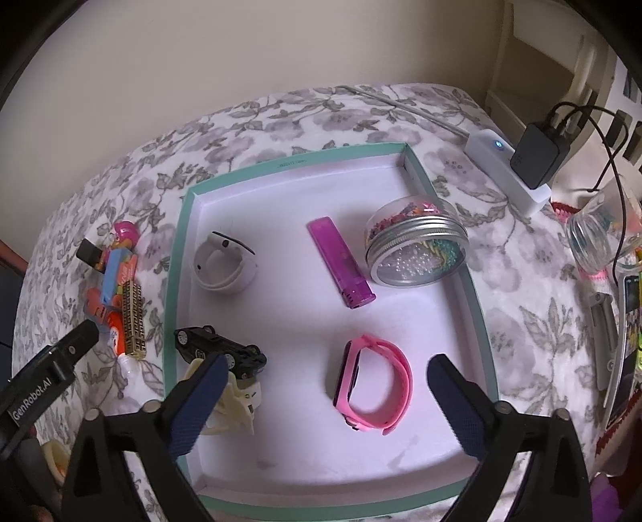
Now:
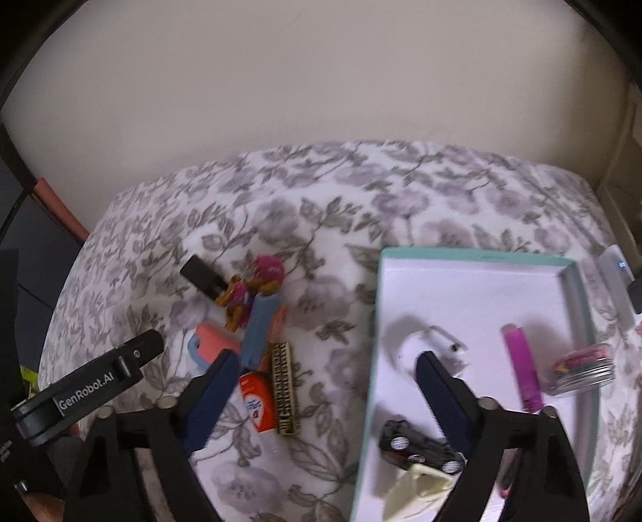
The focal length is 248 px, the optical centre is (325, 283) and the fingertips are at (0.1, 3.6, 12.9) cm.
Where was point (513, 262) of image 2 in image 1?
[320, 161]
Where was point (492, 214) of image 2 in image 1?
[317, 132]
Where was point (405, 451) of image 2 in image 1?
[190, 347]
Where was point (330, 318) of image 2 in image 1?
[163, 255]
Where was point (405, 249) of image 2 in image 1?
[206, 182]
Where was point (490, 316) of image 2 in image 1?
[296, 216]
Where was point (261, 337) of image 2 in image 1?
[111, 279]
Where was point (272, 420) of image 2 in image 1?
[123, 344]
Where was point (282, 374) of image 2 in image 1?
[127, 305]
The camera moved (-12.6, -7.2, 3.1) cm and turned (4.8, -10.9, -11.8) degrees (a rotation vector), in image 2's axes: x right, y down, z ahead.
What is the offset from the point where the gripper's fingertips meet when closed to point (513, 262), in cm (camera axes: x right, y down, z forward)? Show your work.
Same point in image 1: (320, 161)
Lens distortion: too large to triangulate
Estimated depth ≈ 19.2 cm
Right of the camera ≈ 18.6 cm
Down from the camera ≈ -2.1 cm
Offset = (right, down, depth) - fingertips = (18.6, -2.1, 19.2) - (0.1, 3.6, 12.9) = (18.5, -5.7, 6.3) cm
Between the fingers? no
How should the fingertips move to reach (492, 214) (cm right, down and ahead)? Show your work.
Same point in image 1: (317, 132)
Lens distortion: too large to triangulate
Estimated depth ≈ 24.3 cm
Right of the camera ≈ 20.3 cm
Down from the camera ≈ -8.4 cm
Offset = (right, down, depth) - fingertips = (20.3, -8.4, 24.3) - (0.1, 3.6, 12.9) = (20.2, -12.0, 11.4) cm
Between the fingers? no
